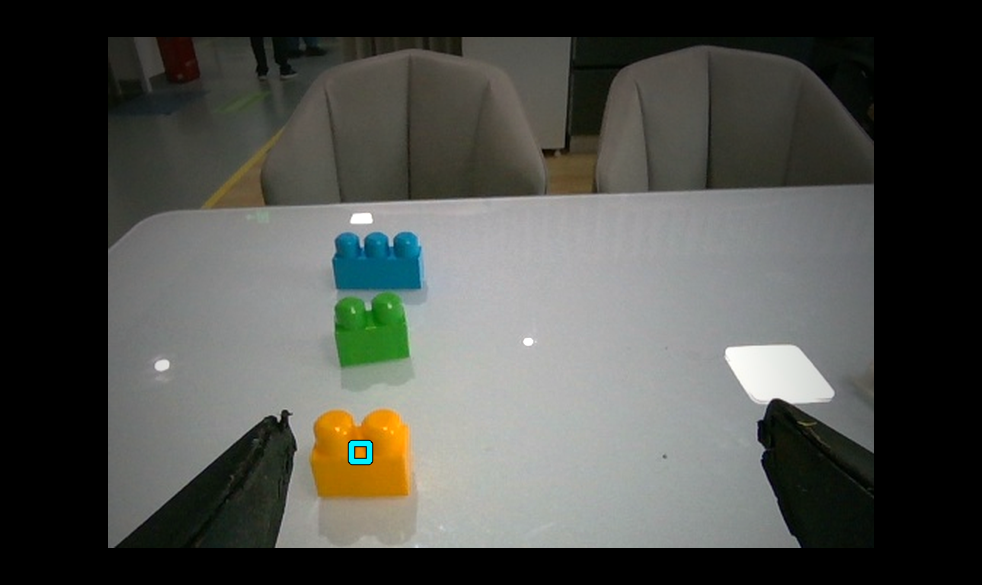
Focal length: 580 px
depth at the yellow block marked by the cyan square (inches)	15
